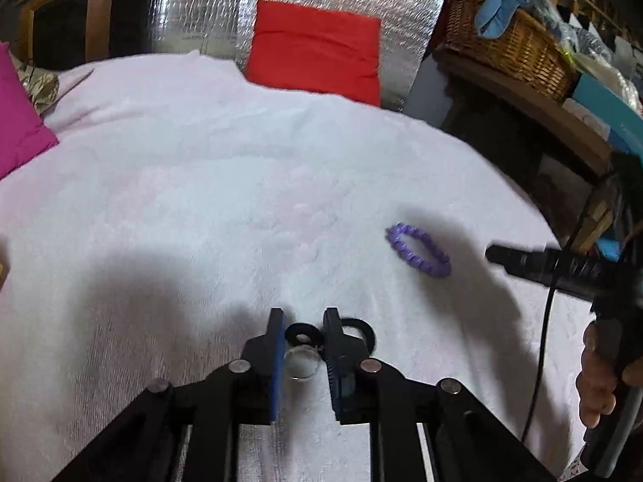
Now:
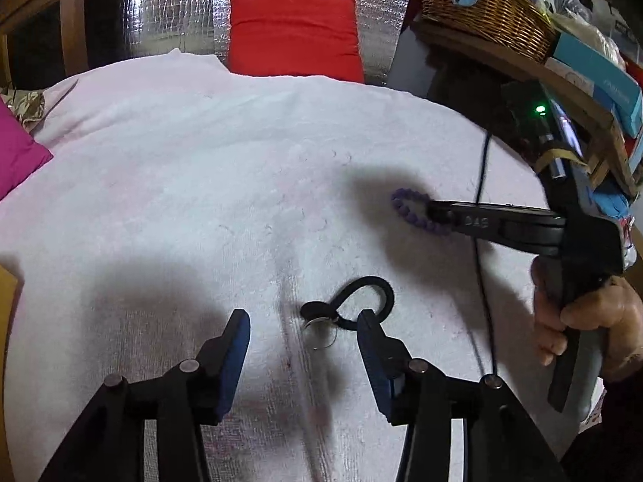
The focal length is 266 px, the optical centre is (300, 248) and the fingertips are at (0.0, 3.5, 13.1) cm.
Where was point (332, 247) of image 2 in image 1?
[319, 281]
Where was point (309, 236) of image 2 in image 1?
[297, 266]
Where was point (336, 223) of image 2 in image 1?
[327, 255]
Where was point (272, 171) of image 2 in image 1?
[272, 190]
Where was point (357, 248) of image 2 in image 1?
[345, 285]
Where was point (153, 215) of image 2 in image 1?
[146, 220]
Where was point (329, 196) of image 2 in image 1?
[326, 224]
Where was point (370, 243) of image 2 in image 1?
[359, 281]
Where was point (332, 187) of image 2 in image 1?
[330, 215]
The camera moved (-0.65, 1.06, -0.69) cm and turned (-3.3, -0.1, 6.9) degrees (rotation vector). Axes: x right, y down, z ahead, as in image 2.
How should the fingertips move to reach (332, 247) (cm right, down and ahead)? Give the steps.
In image 1: (319, 281)
Lens distortion: small
Without the rotation = (319, 281) rotated by (3.3, 0.1, -6.9) degrees = (322, 263)
Disparity in y = 263 - 247 = 16 px
Pixels from centre = 263 - 248 = 15 px
Depth = (focal length * move down - pixels from centre * move ahead) / disparity = (266 * 1.06 - 15 * (-0.69)) / 16 = (281.96 - (-10.35)) / 16 = 292.31 / 16 = 18.3 cm
Right of the camera = (x - centre x) * depth / focal length = (332 - 300) * 18.3 / 266 = 2.2 cm
Down from the camera = (y - centre y) * depth / focal length = (247 - 248) * 18.3 / 266 = -0.1 cm
Offset = (right, down, depth) - fingertips = (2.2, -0.1, 18.3) - (0.0, 3.5, 13.1) = (2.2, -3.6, 5.2) cm
Between the fingers? no
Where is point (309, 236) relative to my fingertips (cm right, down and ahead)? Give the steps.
In image 1: (297, 266)
Lens distortion: small
Without the rotation = (297, 266) rotated by (3.3, 0.1, -6.9) degrees = (299, 251)
Disparity in y = 251 - 236 = 15 px
Pixels from centre = 251 - 248 = 3 px
Depth = (focal length * move down - pixels from centre * move ahead) / disparity = (266 * 1.06 - 3 * (-0.69)) / 15 = (281.96 - (-2.07)) / 15 = 284.03 / 15 = 18.9 cm
Right of the camera = (x - centre x) * depth / focal length = (309 - 300) * 18.9 / 266 = 0.6 cm
Down from the camera = (y - centre y) * depth / focal length = (236 - 248) * 18.9 / 266 = -0.9 cm
Offset = (right, down, depth) - fingertips = (0.6, -0.9, 18.9) - (0.0, 3.5, 13.1) = (0.6, -4.4, 5.8) cm
Between the fingers? no
